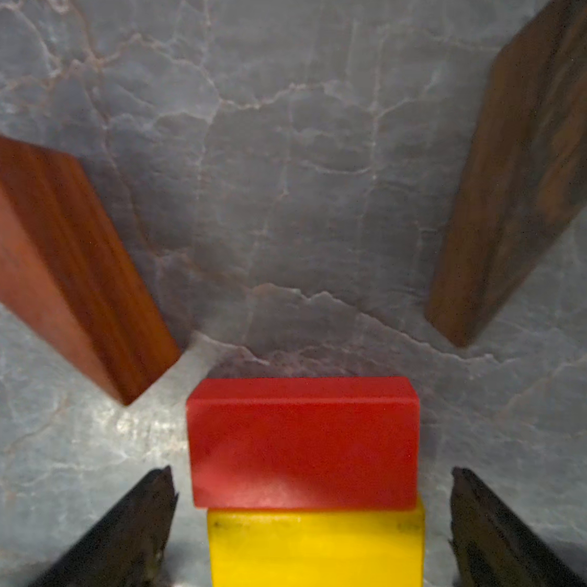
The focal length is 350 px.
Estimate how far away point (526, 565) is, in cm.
6.4
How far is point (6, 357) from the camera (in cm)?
10.4
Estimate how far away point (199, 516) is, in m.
0.111
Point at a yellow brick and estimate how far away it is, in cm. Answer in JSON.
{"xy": [288, 557], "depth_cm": 9.6}
